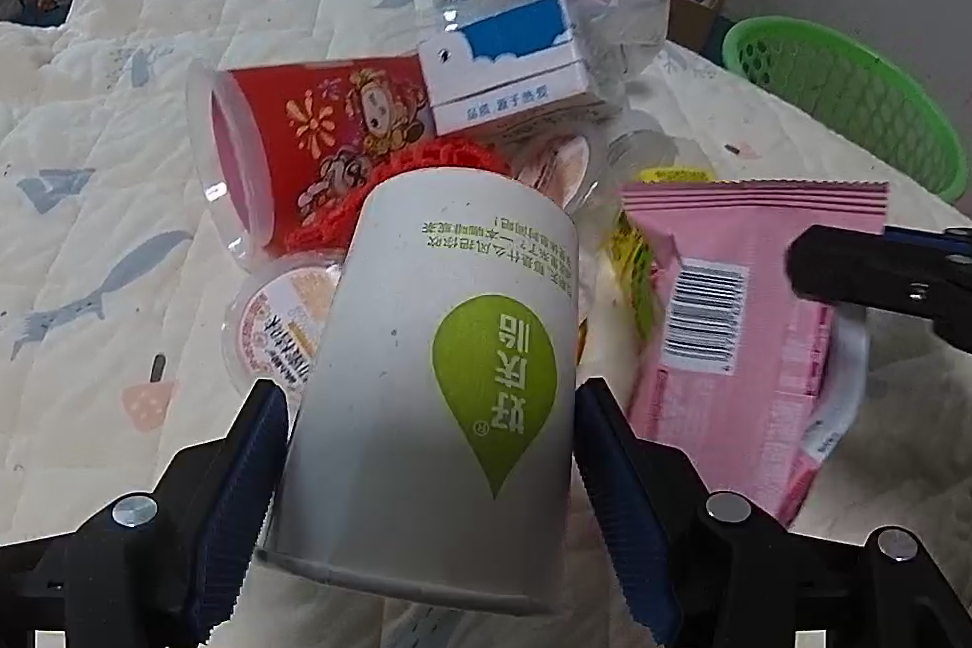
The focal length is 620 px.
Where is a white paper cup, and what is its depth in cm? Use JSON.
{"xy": [429, 452], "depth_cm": 8.8}
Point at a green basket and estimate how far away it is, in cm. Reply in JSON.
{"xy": [807, 63], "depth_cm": 55.0}
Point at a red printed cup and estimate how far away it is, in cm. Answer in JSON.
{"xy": [285, 140], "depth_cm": 22.7}
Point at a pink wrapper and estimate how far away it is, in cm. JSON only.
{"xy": [735, 357], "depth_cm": 14.7}
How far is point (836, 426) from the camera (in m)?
0.131
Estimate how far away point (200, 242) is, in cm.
27.7
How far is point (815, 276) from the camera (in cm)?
13.6
